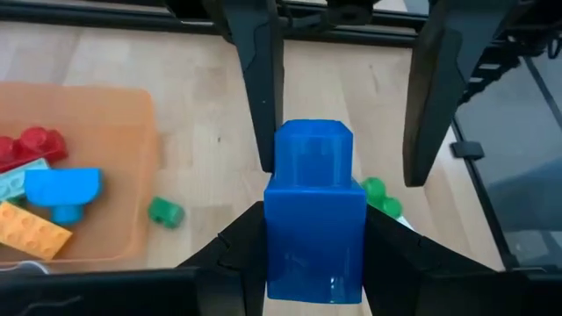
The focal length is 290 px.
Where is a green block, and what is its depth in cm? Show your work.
Pixel: (167, 214)
Opposite edges: (161, 223), (171, 202)
Apparent size = √((171 − 161)² + (223 − 202)²) = 23 px
Physical size ≈ 2.5 cm
Depth = focal length × physical size ÷ apparent size = 290 × 2.5 ÷ 23 = 31.5 cm
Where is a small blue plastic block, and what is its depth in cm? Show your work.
Pixel: (314, 200)
Opposite edges: (264, 211), (365, 211)
Apparent size = 365 − 264 = 101 px
Physical size ≈ 3.2 cm
Depth = focal length × physical size ÷ apparent size = 290 × 3.2 ÷ 101 = 9.2 cm
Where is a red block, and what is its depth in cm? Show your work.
Pixel: (39, 143)
Opposite edges: (27, 128), (33, 160)
Apparent size = √((33 − 27)² + (160 − 128)²) = 33 px
Physical size ≈ 3.5 cm
Depth = focal length × physical size ÷ apparent size = 290 × 3.5 ÷ 33 = 30.8 cm
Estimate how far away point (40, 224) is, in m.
0.276
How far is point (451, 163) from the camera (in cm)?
44.4
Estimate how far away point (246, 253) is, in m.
0.066
